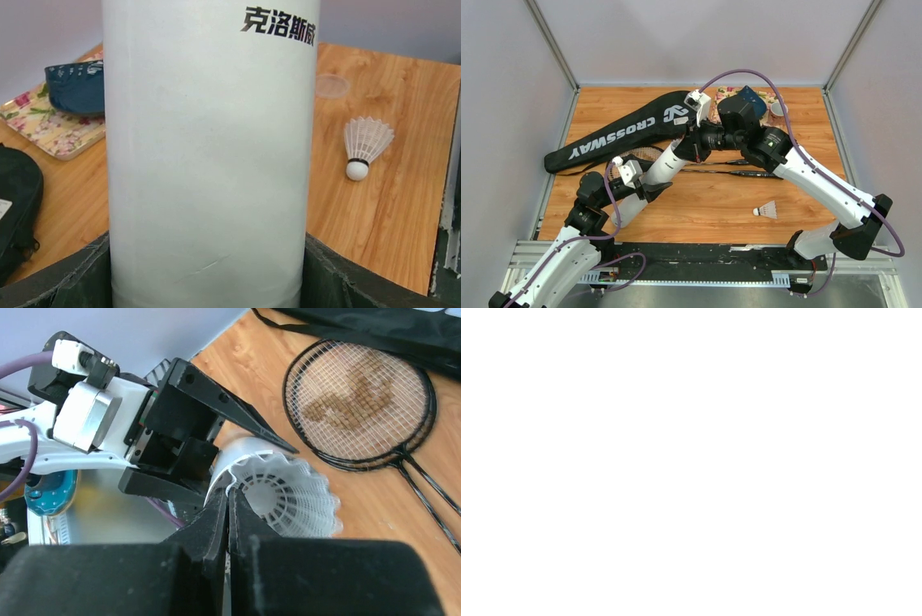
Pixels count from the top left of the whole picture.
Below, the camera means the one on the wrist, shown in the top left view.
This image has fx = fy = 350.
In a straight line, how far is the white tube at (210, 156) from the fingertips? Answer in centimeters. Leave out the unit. 7.1
